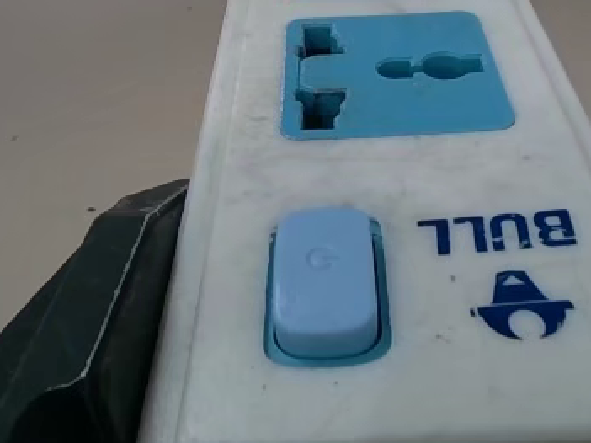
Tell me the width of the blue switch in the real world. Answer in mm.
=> 11 mm
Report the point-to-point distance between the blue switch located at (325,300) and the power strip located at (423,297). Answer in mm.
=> 10 mm
